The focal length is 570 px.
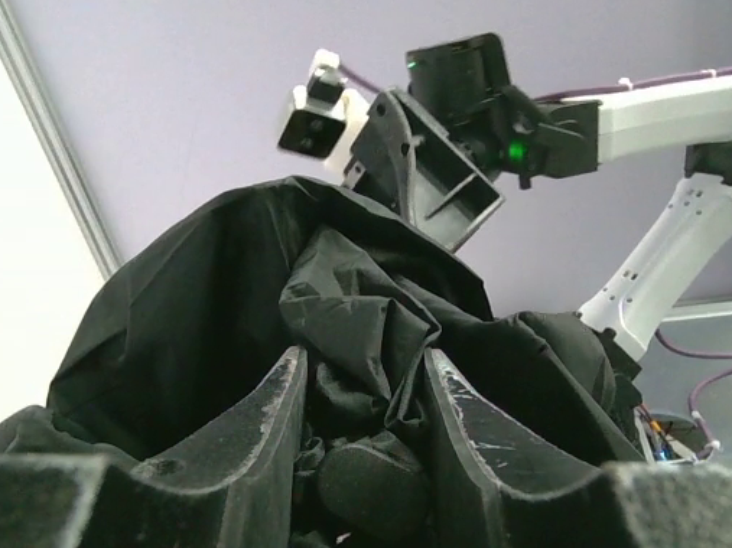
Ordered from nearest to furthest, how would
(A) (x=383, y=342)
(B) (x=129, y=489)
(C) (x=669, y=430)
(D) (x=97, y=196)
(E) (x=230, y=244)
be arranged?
(B) (x=129, y=489), (A) (x=383, y=342), (E) (x=230, y=244), (C) (x=669, y=430), (D) (x=97, y=196)

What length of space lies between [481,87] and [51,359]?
797mm

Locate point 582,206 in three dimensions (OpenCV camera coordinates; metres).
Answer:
(0.316, -0.099, 0.809)

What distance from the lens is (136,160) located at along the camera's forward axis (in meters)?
0.946

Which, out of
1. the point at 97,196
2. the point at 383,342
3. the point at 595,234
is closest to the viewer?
the point at 383,342

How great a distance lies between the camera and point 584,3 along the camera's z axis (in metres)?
0.700

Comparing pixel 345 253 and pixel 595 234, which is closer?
pixel 345 253

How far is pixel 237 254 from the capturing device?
17.0 cm

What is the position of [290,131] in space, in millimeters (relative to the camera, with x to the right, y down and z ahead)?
(-52, -99, 391)

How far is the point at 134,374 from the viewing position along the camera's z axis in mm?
155

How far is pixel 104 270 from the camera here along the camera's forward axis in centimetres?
102.3

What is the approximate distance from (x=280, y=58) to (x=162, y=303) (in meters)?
0.738

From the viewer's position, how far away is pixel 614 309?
1.771 feet

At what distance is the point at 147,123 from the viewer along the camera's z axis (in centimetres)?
91.4

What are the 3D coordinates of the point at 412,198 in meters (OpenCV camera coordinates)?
(0.026, -0.043, 0.319)

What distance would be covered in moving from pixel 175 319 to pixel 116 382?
23 millimetres

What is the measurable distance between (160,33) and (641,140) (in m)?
0.703

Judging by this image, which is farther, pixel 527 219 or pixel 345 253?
pixel 527 219

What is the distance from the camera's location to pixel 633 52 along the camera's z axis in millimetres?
711

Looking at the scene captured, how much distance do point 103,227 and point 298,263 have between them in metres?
0.963

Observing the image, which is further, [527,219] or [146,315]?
[527,219]

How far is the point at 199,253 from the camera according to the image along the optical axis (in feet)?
0.546

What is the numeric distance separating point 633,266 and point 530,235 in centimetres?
30.1
